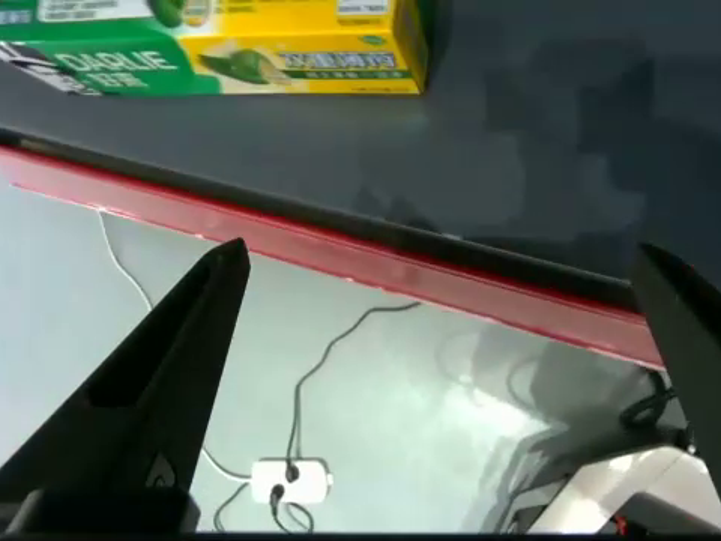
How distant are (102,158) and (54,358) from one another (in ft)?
4.142

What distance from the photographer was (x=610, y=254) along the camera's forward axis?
0.178 meters

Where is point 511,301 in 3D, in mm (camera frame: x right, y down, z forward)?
(63, 13, 199)

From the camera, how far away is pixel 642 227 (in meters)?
0.175

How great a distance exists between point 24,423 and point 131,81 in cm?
145.2

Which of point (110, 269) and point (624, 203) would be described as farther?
point (110, 269)

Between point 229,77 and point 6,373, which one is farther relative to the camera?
point 6,373

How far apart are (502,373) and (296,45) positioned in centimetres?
92.3

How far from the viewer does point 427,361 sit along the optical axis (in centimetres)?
105.4

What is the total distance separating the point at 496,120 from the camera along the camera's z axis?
194 millimetres

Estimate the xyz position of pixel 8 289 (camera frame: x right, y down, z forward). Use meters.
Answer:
(-0.899, 0.049, 1.349)

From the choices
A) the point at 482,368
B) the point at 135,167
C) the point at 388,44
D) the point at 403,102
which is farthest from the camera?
the point at 482,368

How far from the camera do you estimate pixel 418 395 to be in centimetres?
107.0

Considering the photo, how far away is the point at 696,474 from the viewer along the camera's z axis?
692mm

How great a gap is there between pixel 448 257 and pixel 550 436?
35.92 inches

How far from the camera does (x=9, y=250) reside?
1.340m

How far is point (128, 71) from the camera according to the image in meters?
0.226

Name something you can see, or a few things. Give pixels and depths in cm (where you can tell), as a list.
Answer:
- cable (331, 346)
- green box (211, 44): 19.1 cm
